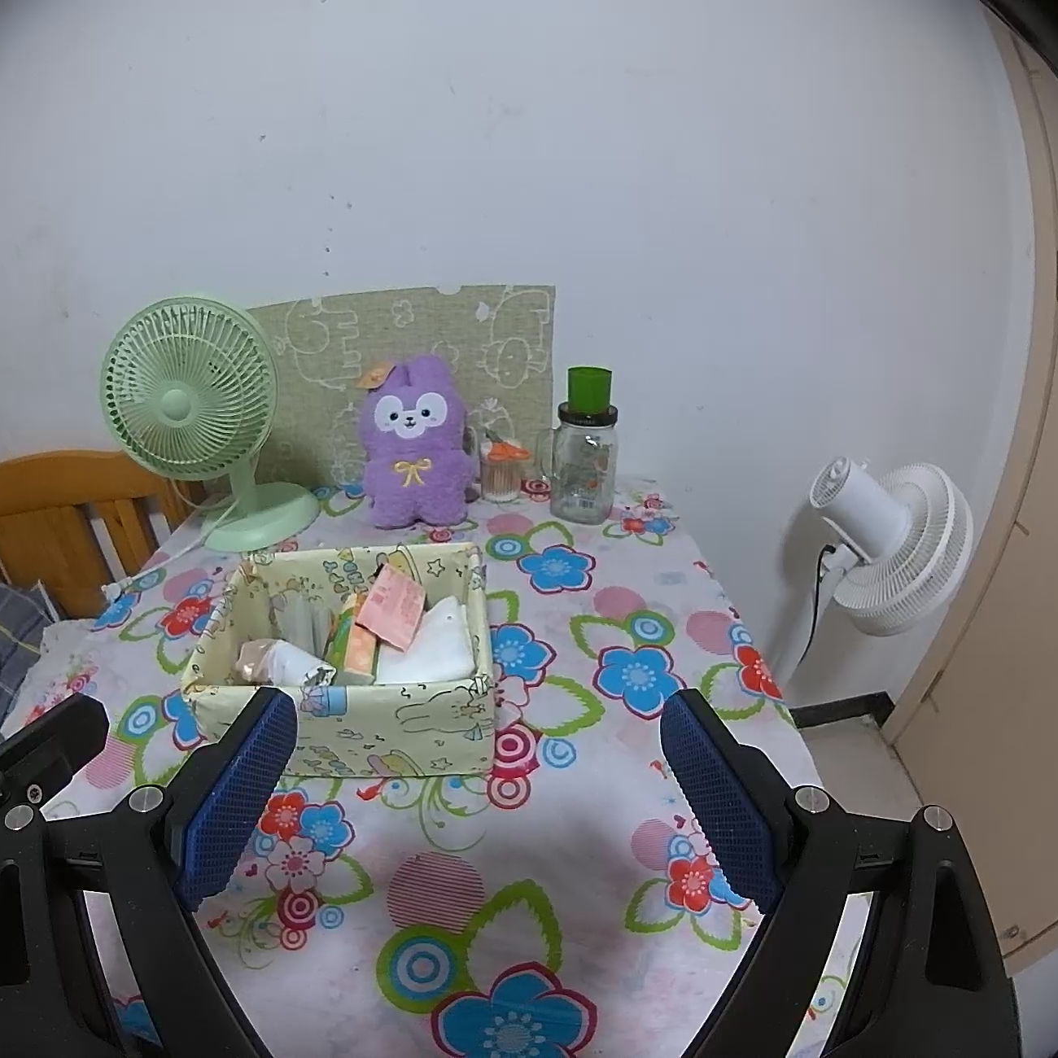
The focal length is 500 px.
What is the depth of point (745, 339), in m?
0.610
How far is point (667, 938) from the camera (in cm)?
21.3
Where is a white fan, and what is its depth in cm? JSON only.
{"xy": [898, 563], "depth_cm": 53.3}
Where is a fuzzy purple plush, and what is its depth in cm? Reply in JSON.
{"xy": [410, 420], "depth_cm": 59.5}
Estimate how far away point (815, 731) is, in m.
1.107
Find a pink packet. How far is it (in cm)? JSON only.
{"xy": [392, 608], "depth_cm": 33.8}
